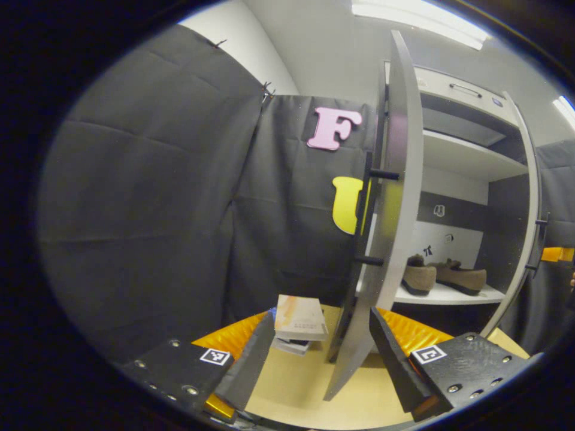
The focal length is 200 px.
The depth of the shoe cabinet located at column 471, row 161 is 36.4 cm.
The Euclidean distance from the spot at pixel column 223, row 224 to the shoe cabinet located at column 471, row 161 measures 113.1 cm.
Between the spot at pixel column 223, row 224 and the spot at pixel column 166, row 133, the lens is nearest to the spot at pixel column 166, row 133.
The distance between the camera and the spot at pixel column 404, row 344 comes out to 6.9 cm.
